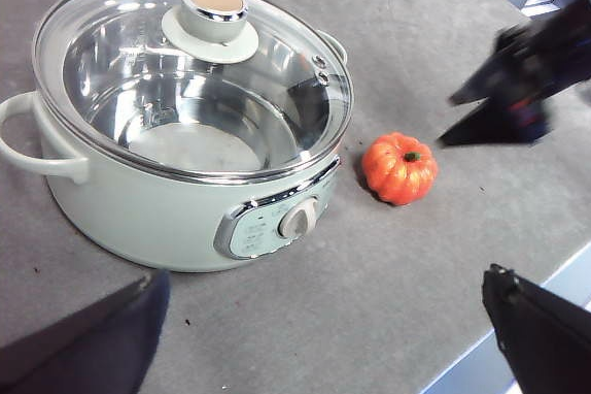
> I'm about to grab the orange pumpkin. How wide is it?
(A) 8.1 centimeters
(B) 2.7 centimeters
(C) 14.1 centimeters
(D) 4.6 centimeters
(A) 8.1 centimeters
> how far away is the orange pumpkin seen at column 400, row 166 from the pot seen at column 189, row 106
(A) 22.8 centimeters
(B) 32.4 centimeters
(A) 22.8 centimeters
